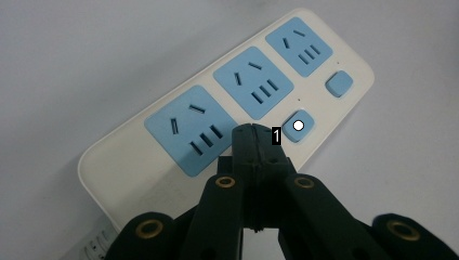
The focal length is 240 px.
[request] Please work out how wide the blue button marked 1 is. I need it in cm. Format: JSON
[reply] {"answer_cm": 1.2}
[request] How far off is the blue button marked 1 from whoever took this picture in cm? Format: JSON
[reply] {"answer_cm": 12.2}
